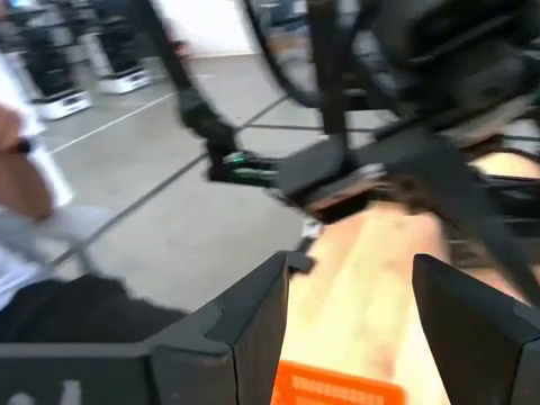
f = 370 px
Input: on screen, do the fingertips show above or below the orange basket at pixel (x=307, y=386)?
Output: Above.
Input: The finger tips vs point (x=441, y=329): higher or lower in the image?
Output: Higher.
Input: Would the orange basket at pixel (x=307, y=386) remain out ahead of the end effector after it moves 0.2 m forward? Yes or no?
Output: No.
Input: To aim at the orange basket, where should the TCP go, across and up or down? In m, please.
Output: left 0.023 / down 0.191
